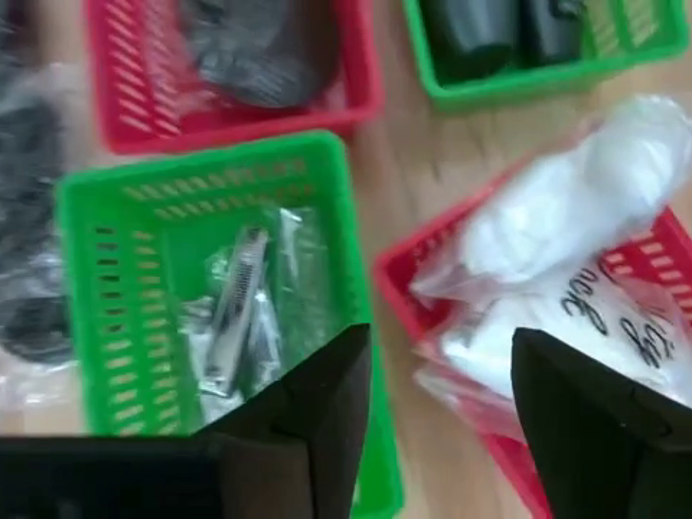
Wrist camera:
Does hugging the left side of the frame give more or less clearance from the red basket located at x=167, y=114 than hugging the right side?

less

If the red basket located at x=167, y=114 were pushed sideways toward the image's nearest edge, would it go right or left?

left

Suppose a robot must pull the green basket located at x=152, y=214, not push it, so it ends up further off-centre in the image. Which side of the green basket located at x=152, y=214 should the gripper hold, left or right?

left

